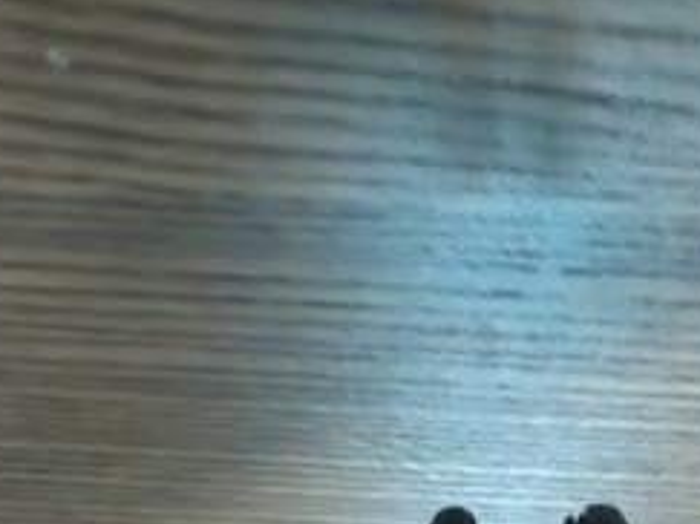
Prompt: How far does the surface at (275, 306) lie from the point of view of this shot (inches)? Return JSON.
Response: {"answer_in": 4.9}

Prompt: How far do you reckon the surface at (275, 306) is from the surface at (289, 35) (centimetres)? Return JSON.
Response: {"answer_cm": 4.1}

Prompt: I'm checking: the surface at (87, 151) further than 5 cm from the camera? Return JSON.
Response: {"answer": true}

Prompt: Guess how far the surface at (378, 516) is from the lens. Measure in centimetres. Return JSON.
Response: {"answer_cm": 15.8}

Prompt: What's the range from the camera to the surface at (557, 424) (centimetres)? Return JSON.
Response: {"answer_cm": 13.5}

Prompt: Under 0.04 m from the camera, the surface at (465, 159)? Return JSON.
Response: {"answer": false}

